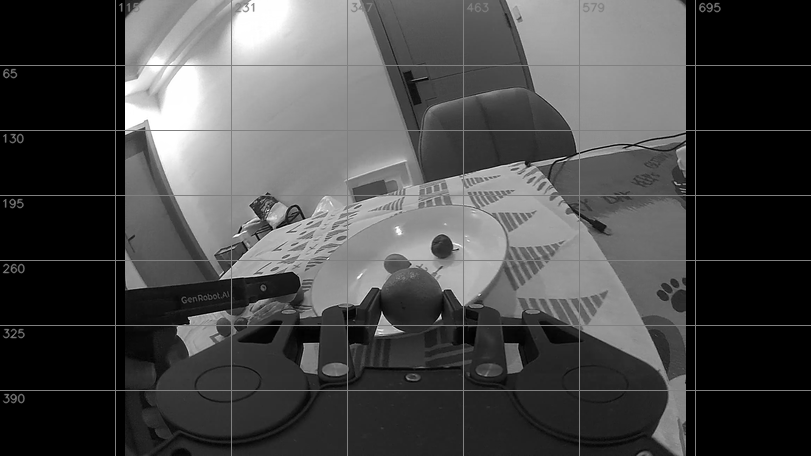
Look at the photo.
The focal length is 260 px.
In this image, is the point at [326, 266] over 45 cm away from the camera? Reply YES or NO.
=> NO.
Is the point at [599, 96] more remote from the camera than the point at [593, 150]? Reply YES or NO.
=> YES.
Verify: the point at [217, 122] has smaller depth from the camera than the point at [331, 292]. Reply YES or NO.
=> NO.
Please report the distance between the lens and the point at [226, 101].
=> 155.4 cm.
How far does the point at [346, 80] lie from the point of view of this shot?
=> 149.0 cm.
